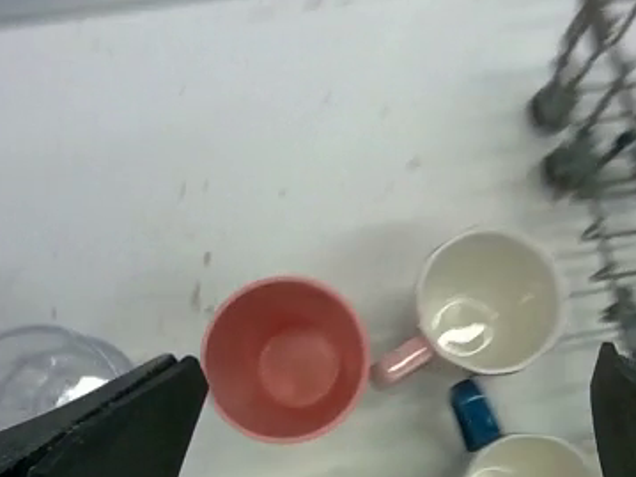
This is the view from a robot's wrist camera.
Comparing how far the tumbler at (23, 382) and the surface at (186, 414) are from the camera, the nearer is the surface at (186, 414).
For the surface at (124, 440) versus the pink cup at (282, 360), closer to the camera is the surface at (124, 440).
In camera coordinates, the surface at (179, 20) has a depth of 55.4 cm.
Between the surface at (326, 387) and the surface at (140, 215), the greater distance from the camera belongs to the surface at (140, 215).
The surface at (585, 265) sits 48.2 cm from the camera.
